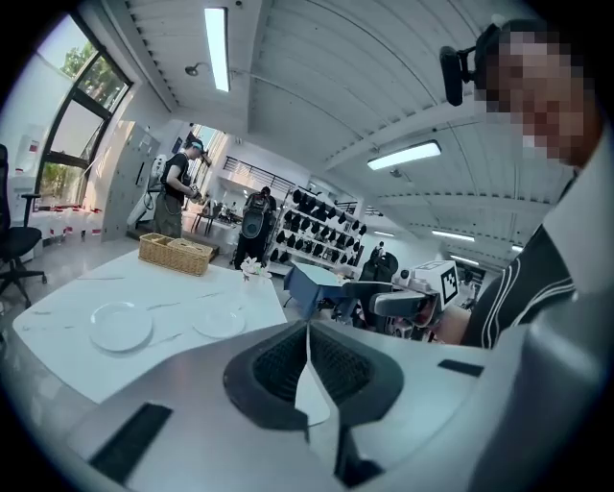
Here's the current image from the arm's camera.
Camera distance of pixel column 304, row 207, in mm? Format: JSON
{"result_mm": 2849}
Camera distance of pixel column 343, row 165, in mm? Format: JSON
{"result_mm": 2993}
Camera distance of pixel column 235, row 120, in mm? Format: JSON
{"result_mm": 2297}
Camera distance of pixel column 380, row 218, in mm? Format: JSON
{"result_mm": 4756}
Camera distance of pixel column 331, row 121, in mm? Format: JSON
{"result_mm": 1873}
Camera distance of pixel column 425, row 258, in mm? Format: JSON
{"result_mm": 3989}
